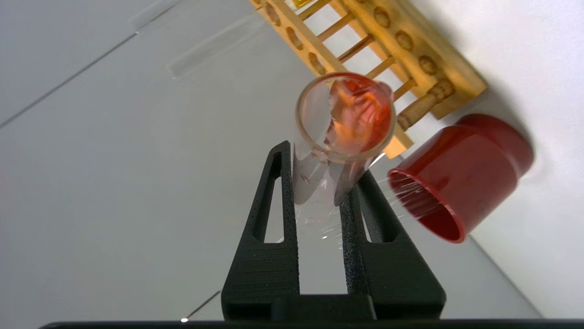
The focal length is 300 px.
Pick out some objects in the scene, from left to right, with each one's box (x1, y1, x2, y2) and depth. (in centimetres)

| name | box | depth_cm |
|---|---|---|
| wooden test tube rack | [250, 0, 487, 158] | 26.1 |
| red plastic cup | [388, 114, 534, 243] | 22.7 |

